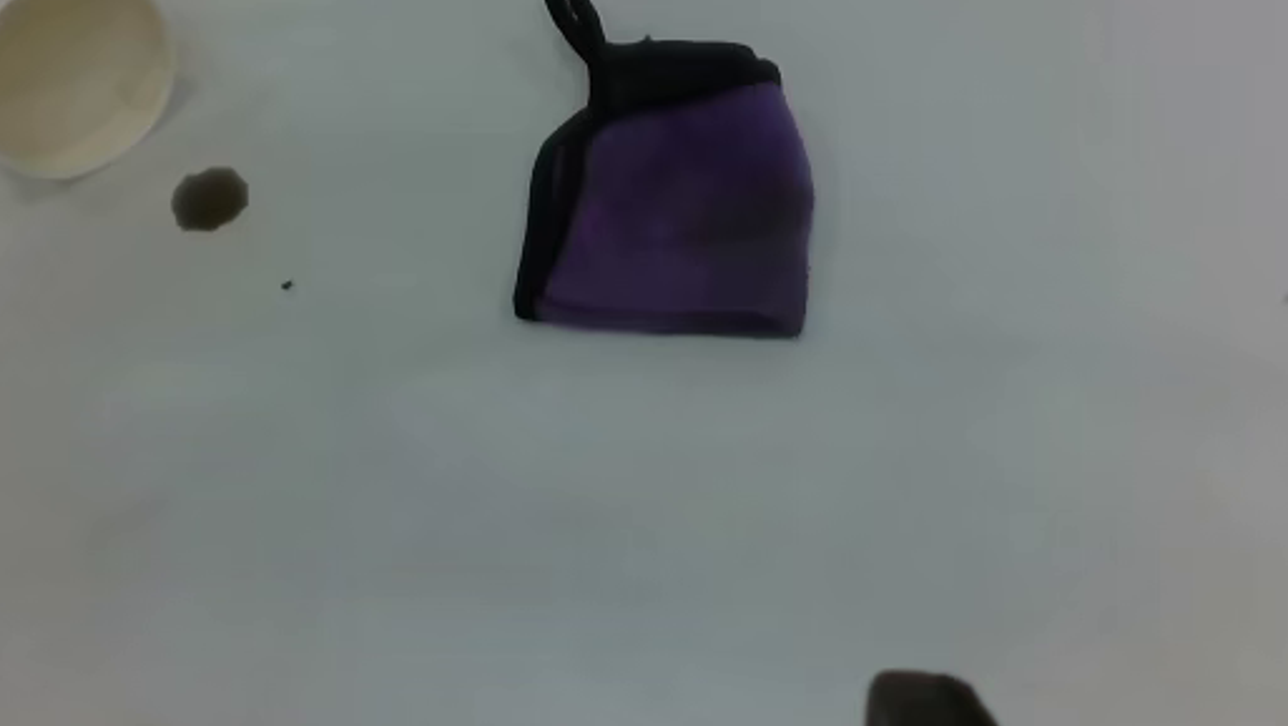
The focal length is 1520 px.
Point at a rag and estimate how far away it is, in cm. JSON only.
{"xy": [679, 209], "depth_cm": 56.9}
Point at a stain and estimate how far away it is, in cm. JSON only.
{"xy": [209, 199], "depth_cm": 61.6}
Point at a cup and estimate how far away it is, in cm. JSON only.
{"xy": [51, 59], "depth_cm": 63.7}
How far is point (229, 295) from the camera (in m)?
0.59
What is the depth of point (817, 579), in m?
0.51
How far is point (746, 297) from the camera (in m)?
0.55
